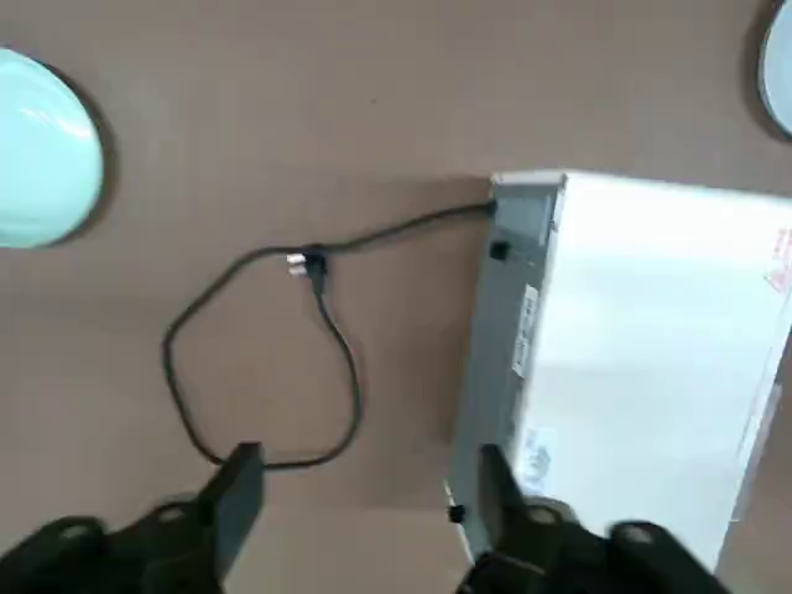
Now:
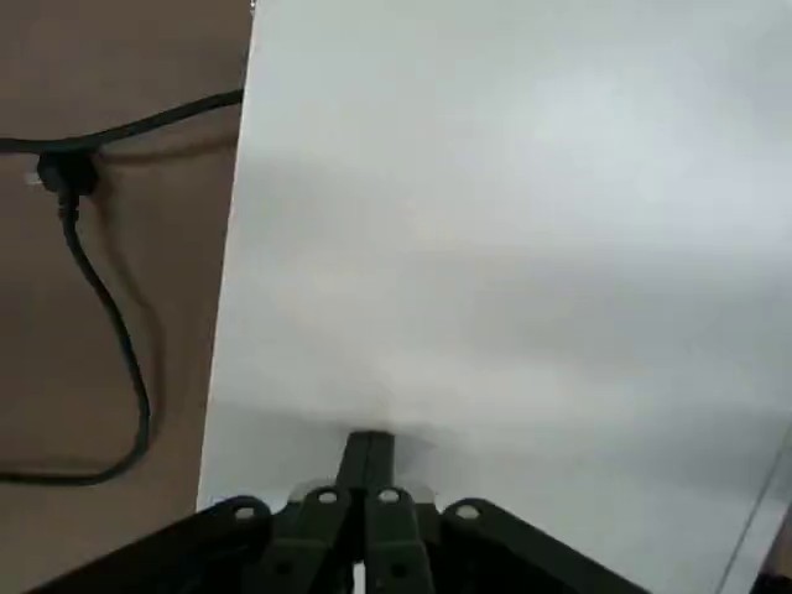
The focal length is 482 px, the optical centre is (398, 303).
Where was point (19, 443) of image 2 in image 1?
[268, 441]
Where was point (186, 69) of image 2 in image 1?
[385, 194]
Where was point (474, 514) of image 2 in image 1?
on the gripper
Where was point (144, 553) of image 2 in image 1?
on the gripper
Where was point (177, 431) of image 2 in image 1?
[375, 421]
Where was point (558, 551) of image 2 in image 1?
on the gripper
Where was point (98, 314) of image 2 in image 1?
[324, 350]
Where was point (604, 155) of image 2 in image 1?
[681, 272]
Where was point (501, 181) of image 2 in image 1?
[643, 285]
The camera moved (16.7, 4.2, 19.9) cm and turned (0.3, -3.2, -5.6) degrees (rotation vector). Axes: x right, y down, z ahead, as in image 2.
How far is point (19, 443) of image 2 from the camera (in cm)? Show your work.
In image 1: (268, 441)
Lens distortion: small
Corrected for the turn = (268, 441) rotated by (-0.3, 3.2, 5.6) degrees = (284, 430)
Parallax in x = 284 - 19 = 265 px
Pixels from centre = 284 - 398 = -114 px
Depth = (focal length * move right - pixels from centre * move ahead) / parallax = (482 * 16.7 - (-114) * 19.9) / 265 = (8049.4 - (-2268.6)) / 265 = 10318 / 265 = 38.9 cm
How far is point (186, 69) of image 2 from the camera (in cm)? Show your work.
In image 1: (385, 194)
Lens distortion: small
Corrected for the turn = (385, 194) rotated by (-0.3, 3.2, 5.6) degrees = (422, 197)
Parallax in x = 422 - 186 = 236 px
Pixels from centre = 422 - 398 = 24 px
Depth = (focal length * move right - pixels from centre * move ahead) / parallax = (482 * 16.7 - 24 * 19.9) / 236 = (8049.4 - 477.6) / 236 = 7571.8 / 236 = 32.1 cm
